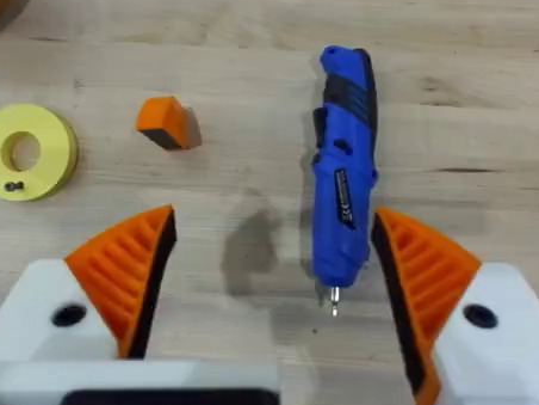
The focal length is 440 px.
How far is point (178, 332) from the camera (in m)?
0.39
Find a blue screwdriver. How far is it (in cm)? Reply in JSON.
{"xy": [346, 115], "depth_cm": 36.1}
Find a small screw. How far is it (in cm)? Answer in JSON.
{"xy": [12, 185], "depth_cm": 37.7}
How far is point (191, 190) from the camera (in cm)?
39.8
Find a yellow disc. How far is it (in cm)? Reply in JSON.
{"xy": [20, 120], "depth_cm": 39.2}
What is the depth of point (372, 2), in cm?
40.8
